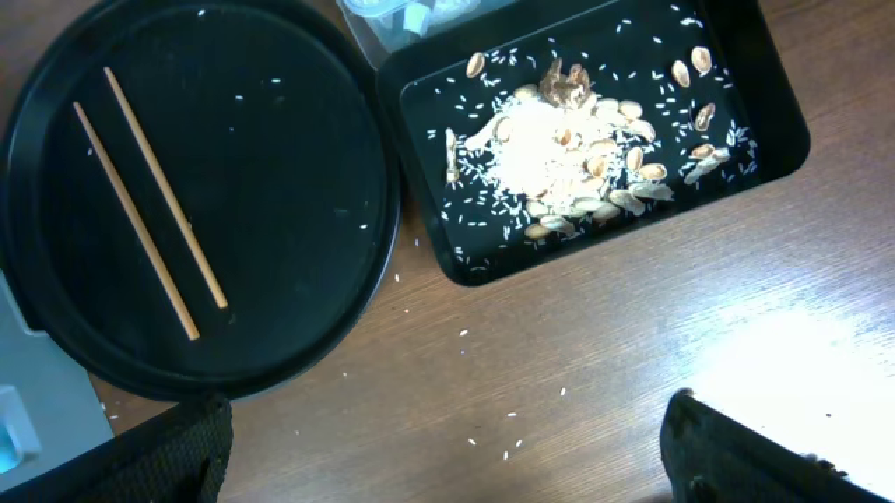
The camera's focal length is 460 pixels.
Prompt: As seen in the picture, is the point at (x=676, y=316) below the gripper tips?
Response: No.

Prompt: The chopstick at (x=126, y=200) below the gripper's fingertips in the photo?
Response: No.

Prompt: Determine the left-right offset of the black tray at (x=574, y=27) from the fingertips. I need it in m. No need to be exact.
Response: Right by 0.10 m.

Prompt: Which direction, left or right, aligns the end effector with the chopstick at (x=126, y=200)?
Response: Left.

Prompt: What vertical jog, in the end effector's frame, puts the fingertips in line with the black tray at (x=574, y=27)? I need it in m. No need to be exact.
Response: Up by 0.08 m.

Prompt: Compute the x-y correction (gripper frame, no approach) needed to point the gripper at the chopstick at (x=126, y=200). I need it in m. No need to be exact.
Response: Left by 0.29 m; down by 0.06 m.

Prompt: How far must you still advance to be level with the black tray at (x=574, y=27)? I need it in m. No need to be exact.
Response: Roughly 0.33 m.

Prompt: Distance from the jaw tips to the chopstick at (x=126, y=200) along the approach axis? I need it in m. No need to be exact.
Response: Roughly 0.31 m.

